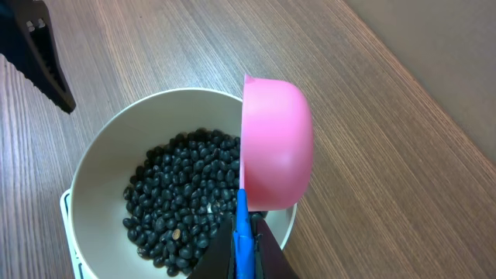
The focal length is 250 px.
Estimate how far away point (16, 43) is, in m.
0.148
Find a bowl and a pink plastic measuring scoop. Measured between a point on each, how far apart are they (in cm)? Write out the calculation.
Bowl: pixel (176, 111), depth ≈ 23.7 cm
Pink plastic measuring scoop: pixel (276, 125), depth ≈ 12.0 cm
Offset in the image plane ≈ 8.2 cm
Depth offset = 23.7 − 12.0 = 11.7 cm
Straight-line distance = √(offset in the image plane² + depth offset²) = √(8.2² + 11.7²) = 14.3 cm
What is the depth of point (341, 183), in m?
0.291
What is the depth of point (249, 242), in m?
0.074
